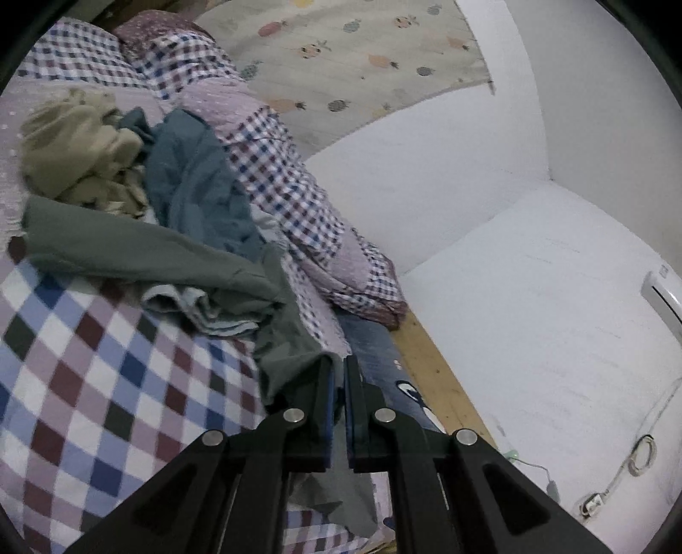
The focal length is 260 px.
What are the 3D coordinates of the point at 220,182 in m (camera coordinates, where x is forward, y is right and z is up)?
(0.412, -0.207, 0.203)

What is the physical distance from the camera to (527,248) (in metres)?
1.482

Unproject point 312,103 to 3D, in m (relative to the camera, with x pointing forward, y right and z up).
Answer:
(1.072, -0.117, 0.972)

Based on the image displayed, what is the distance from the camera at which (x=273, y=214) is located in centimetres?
88.7

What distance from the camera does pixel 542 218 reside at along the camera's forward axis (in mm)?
1539

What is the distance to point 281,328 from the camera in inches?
16.54

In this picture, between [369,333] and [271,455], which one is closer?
[271,455]

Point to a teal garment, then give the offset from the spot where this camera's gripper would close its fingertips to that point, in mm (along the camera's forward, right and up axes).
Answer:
(196, 192), offset (208, -211, 191)

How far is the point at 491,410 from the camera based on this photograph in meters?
1.048

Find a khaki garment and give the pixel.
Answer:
[81,141]

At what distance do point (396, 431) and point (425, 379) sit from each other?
1.344 meters

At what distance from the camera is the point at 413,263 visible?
1864mm

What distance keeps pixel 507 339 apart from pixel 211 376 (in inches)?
58.02

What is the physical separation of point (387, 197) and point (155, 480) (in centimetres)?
163.9

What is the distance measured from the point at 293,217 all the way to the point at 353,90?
840mm

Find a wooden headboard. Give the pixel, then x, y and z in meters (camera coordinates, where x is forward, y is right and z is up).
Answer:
[431, 375], at (1.275, 0.503, -0.423)

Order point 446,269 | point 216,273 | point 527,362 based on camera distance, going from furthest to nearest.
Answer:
point 446,269 → point 527,362 → point 216,273

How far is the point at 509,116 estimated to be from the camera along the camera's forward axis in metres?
1.264

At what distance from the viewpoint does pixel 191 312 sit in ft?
0.870

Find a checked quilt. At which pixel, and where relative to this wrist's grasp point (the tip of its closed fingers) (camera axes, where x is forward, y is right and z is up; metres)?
[277, 171], offset (0.690, -0.198, 0.462)
